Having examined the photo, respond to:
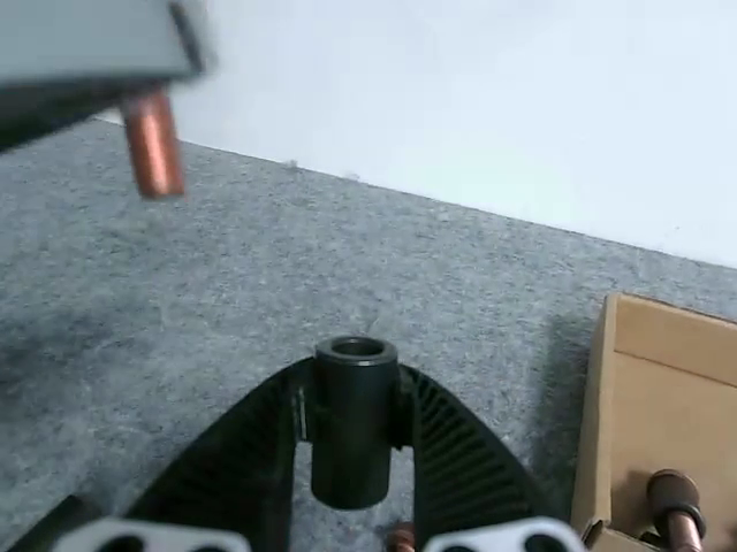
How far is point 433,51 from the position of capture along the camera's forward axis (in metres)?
0.403

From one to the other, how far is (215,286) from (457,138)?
0.232 metres

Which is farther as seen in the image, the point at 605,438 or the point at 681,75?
the point at 681,75

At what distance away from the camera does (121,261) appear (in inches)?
13.51

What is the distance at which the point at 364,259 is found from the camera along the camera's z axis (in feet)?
1.232

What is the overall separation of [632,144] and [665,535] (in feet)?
0.967

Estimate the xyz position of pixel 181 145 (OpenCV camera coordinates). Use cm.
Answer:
(-19.5, -12.8, 50.8)

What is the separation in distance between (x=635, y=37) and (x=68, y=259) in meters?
0.409

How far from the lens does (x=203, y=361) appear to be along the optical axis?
278mm

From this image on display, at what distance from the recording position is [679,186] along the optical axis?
0.402m

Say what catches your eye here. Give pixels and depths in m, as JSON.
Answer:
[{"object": "dark sleeve", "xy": [351, 414], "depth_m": 0.116}]

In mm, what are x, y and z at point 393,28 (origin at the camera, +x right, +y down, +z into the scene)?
(9, -192, 403)

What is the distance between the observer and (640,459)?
254mm

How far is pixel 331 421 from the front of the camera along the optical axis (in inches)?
4.62

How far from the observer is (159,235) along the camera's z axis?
374mm

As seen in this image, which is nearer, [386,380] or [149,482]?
[386,380]

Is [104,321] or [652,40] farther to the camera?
[652,40]

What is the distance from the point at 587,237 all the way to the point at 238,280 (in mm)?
284
